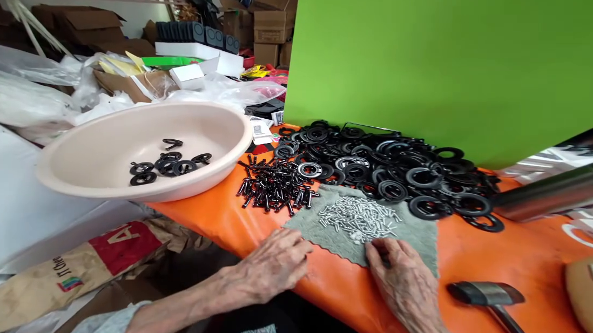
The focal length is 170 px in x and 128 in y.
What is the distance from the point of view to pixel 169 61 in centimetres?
52.3

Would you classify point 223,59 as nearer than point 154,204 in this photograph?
No

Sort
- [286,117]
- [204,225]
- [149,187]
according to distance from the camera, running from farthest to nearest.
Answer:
[286,117]
[204,225]
[149,187]

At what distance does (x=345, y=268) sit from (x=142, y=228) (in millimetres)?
672

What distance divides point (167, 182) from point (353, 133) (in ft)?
1.64

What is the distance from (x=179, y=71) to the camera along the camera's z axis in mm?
446

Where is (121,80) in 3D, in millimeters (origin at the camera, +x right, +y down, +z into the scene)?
(-584, -384, 425)

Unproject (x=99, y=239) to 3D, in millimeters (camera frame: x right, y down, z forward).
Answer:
(-627, 316, 434)

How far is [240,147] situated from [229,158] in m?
0.04

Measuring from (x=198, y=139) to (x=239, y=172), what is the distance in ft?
0.74

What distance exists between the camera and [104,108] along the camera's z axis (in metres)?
0.43

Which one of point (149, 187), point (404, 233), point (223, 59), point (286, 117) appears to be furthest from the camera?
point (223, 59)

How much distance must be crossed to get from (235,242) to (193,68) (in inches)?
26.53

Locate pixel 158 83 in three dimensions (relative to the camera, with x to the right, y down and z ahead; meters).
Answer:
(-0.487, -0.393, 0.481)

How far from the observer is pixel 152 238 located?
525 millimetres

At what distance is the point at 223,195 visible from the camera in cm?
36.3

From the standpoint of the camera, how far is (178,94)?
1.589 ft

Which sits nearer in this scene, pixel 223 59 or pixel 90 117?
pixel 90 117

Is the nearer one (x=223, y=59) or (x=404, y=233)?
(x=404, y=233)

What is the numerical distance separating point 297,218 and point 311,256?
7.9 centimetres

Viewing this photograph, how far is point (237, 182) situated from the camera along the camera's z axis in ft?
1.33

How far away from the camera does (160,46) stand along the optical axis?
0.57 m

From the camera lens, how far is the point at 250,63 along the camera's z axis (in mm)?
939
